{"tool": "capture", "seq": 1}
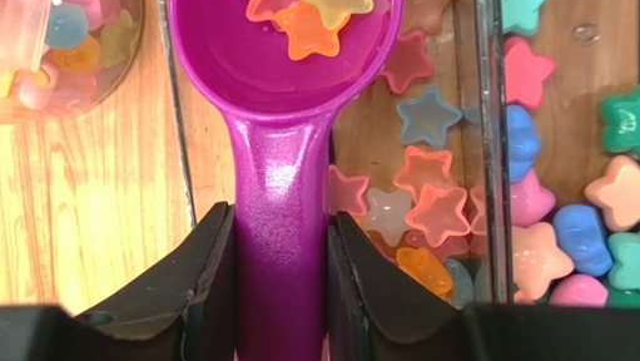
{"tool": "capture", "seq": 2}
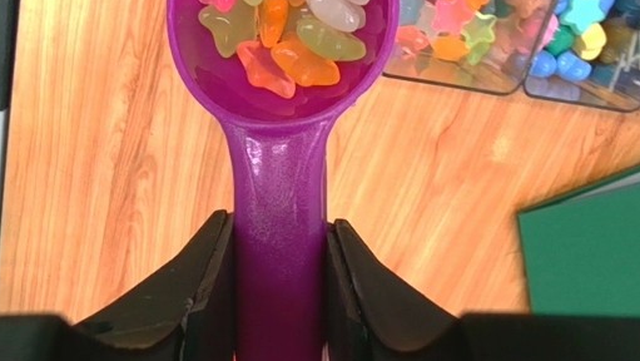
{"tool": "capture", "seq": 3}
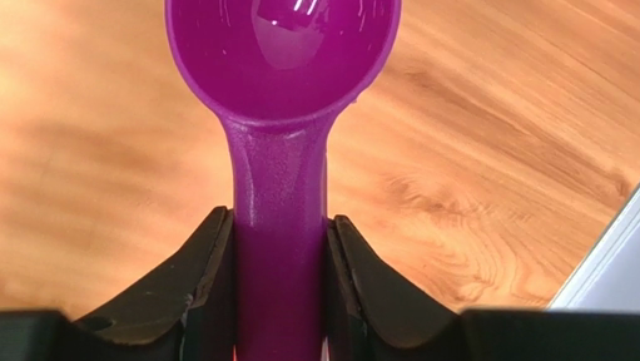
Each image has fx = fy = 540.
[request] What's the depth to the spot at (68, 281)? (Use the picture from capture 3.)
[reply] Approx. 10.6 inches
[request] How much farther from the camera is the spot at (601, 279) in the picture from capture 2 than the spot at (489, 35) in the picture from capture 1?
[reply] 11.2 inches
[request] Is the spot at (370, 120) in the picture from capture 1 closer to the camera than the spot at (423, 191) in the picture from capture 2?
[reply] Yes
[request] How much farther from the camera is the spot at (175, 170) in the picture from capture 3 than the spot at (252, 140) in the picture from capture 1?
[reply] 5.4 inches
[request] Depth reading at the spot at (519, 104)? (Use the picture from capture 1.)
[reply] Approx. 6.9 inches
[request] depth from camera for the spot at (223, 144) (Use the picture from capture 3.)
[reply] Approx. 10.1 inches
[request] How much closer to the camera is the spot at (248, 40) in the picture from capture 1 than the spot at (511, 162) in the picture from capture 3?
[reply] 6.4 inches
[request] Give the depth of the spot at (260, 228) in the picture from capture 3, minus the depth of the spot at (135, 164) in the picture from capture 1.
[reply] -3.5 inches
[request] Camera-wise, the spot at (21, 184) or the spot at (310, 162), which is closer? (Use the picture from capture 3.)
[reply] The spot at (310, 162)
